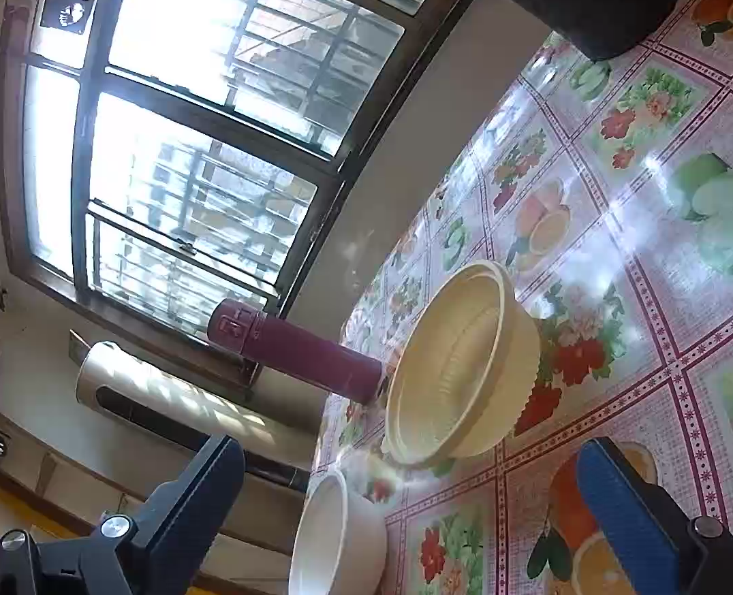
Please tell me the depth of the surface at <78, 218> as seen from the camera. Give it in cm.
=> 172.6cm from the camera.
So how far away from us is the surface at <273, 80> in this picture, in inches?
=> 53.0in or so.
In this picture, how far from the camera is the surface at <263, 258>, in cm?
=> About 180.6cm from the camera.
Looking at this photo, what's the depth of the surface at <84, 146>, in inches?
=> Its depth is about 58.1in.
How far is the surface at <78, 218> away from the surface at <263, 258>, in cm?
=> About 103.8cm apart.
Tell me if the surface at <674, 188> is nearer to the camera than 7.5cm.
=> no
